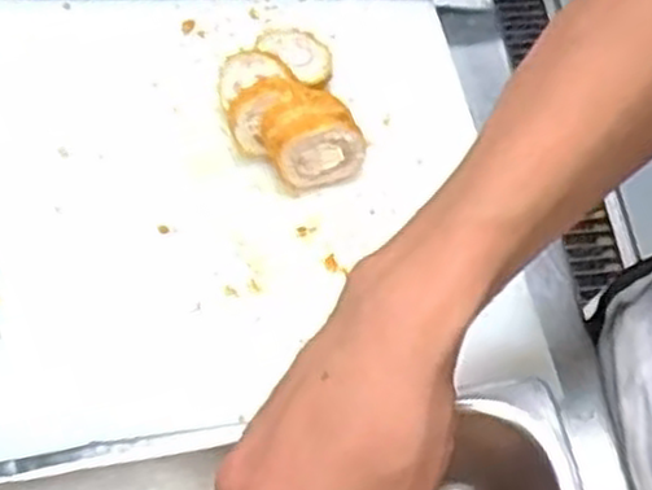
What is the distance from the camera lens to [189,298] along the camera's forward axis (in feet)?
1.678

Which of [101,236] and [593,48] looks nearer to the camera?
[593,48]

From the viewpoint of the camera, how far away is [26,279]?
0.528 metres

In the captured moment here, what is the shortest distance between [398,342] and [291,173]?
23.3cm

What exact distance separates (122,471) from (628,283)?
0.887ft

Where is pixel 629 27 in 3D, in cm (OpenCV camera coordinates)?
(10.9, -7.8, 33.6)

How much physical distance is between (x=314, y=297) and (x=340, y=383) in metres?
0.170

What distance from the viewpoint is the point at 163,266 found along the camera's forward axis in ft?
1.716

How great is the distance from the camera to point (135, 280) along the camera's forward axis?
523mm

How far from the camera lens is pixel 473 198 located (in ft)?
1.100

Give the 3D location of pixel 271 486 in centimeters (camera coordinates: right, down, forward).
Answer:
(-1.9, 8.6, 33.9)

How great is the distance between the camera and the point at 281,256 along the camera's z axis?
0.519m

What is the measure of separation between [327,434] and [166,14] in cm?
38.2

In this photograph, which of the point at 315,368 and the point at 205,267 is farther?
the point at 205,267

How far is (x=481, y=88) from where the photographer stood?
2.017 ft

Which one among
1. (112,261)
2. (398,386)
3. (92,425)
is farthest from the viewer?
(112,261)

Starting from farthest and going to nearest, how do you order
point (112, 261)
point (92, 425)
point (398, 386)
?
point (112, 261)
point (92, 425)
point (398, 386)

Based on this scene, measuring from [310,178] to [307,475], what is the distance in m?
0.240

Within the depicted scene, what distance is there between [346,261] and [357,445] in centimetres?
19.3

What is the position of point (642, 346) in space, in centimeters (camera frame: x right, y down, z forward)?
(15.3, 4.9, 45.6)

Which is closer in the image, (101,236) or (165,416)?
(165,416)

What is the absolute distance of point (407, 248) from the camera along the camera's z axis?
340 millimetres

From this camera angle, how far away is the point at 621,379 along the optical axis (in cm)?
47.6
